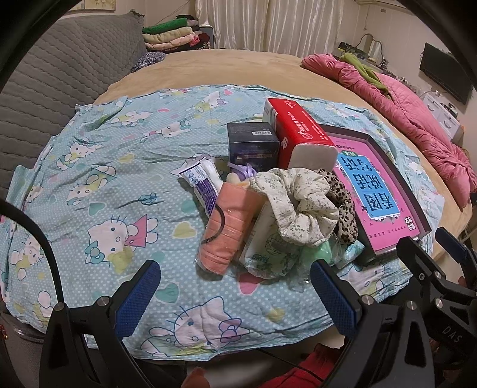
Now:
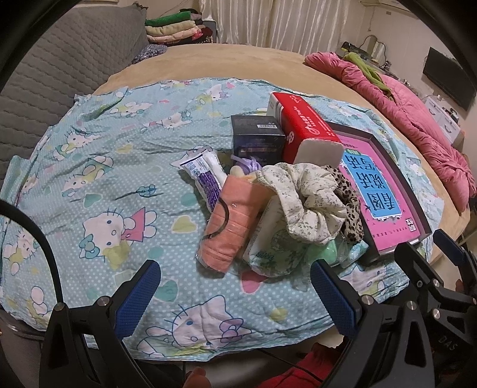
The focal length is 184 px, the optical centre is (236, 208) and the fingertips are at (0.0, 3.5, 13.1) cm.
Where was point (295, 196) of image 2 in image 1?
[286, 200]
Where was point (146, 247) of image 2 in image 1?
[148, 252]
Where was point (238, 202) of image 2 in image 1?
[234, 208]
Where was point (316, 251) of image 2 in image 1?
[310, 253]
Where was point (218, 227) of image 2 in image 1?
[215, 232]
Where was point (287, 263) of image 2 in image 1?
[282, 265]
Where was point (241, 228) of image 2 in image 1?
[237, 232]
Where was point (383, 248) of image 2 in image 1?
[380, 247]
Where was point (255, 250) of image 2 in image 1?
[250, 253]
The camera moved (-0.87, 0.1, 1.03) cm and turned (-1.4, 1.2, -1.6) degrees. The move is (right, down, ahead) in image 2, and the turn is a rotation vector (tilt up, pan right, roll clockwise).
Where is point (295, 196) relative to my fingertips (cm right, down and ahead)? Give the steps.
In image 1: (286, 200)
Lens distortion: small
Without the rotation = (286, 200) rotated by (1.4, -1.2, 1.6) degrees = (282, 197)
Shift in x = 282 − 295 = -13 px
Pixels from centre = 282 − 236 = 46 px
Depth = (focal length × move right − pixels from centre × move ahead) ÷ shift = (184 × (-0.87) − 46 × 1.03) ÷ (-13) = (-160.08 − 47.38) ÷ (-13) = -207.46 ÷ (-13) = 16.0 cm
Right of the camera ≈ 5.3 cm
Down from the camera ≈ -1.1 cm
From the fingertips = (right, down, depth) − fingertips = (5.3, -1.1, 16.0) − (0.0, 3.5, 13.1) = (5.3, -4.6, 2.9) cm
Between the fingers? no
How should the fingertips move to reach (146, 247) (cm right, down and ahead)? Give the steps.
In image 1: (148, 252)
Lens distortion: too large to triangulate
Depth ≈ 19.1 cm
Right of the camera ≈ -10.5 cm
Down from the camera ≈ 4.5 cm
From the fingertips = (right, down, depth) − fingertips = (-10.5, 4.5, 19.1) − (0.0, 3.5, 13.1) = (-10.5, 1.0, 6.0) cm
Between the fingers? no
